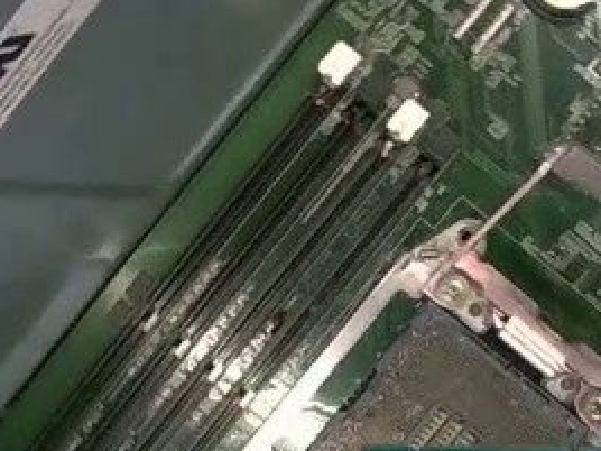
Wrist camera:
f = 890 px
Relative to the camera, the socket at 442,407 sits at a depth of 22.0cm.
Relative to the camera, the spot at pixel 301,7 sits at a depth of 21.4cm.
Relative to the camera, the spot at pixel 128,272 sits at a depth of 23.3cm.
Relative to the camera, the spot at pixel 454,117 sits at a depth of 22.1cm.
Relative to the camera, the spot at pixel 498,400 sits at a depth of 21.7cm.
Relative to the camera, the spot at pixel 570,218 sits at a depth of 21.8cm.
